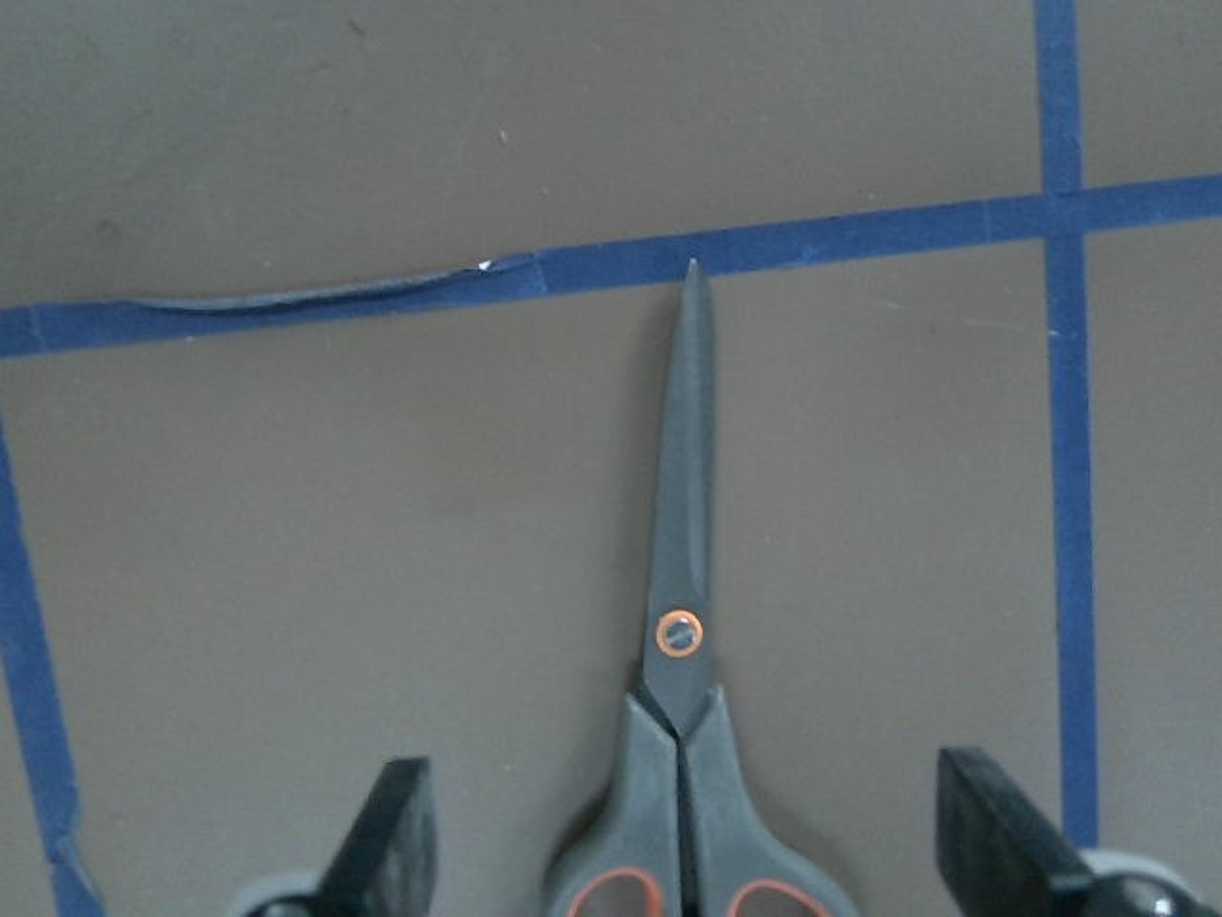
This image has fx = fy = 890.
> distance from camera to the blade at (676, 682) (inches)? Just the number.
7.9
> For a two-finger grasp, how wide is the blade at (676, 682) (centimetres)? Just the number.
1.3
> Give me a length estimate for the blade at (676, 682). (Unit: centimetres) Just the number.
9.4
